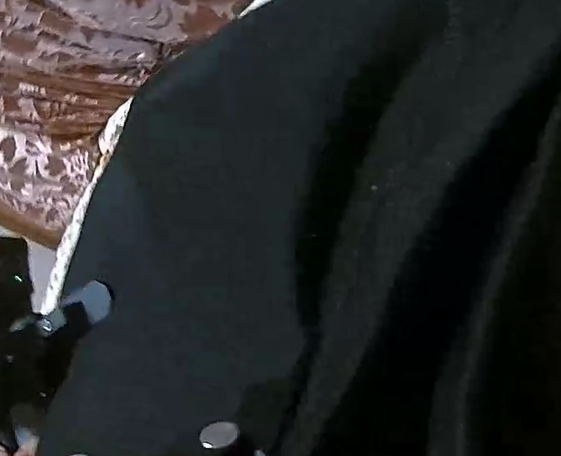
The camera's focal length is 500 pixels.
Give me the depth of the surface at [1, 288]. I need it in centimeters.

30.9 cm

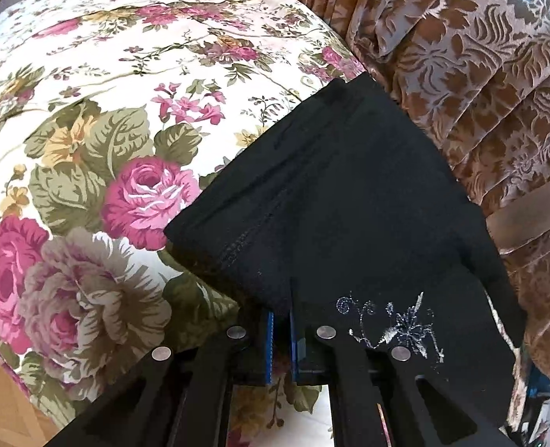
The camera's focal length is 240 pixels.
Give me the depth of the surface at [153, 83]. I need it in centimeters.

14.0 cm

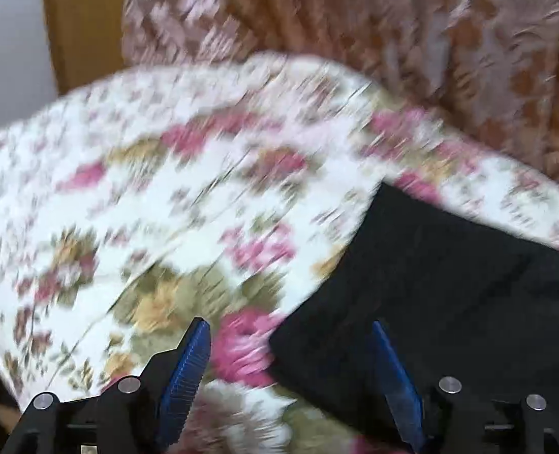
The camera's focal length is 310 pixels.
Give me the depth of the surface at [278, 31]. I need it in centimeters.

49.4 cm

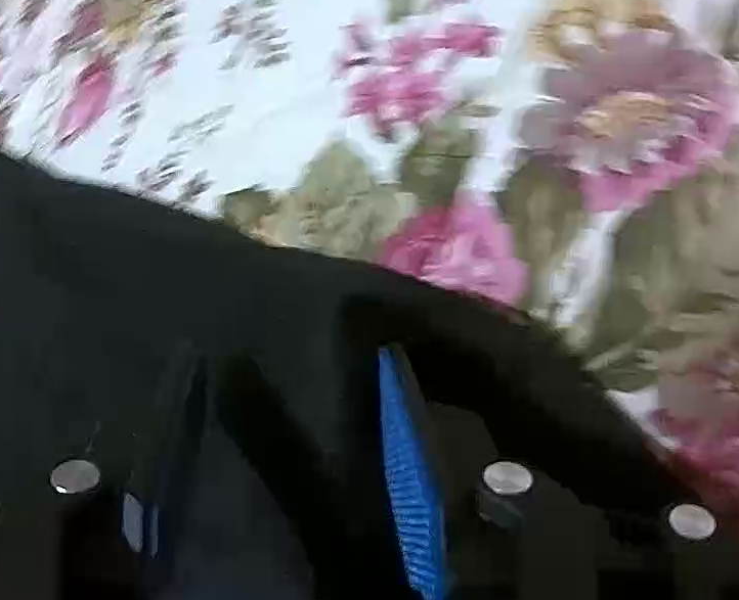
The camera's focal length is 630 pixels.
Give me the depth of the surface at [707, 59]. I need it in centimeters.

14.0 cm

